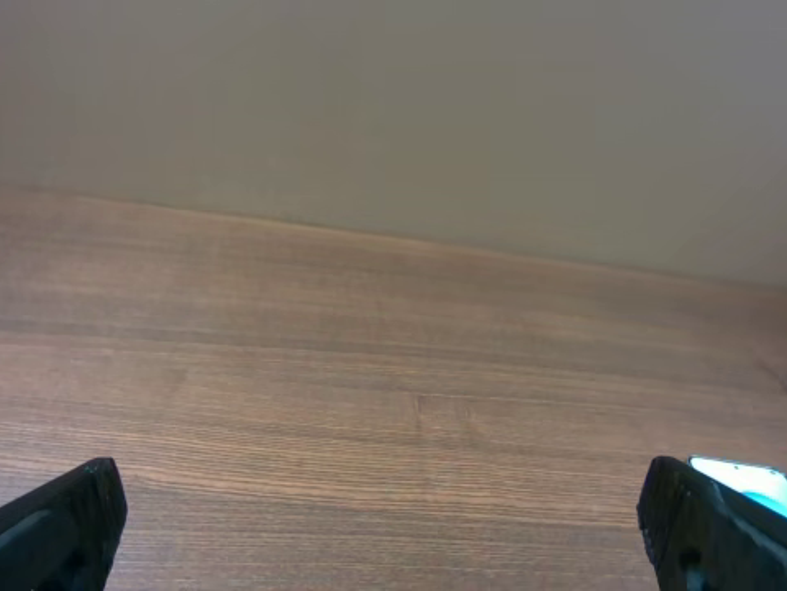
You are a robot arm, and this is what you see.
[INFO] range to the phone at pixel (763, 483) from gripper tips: 37.7cm
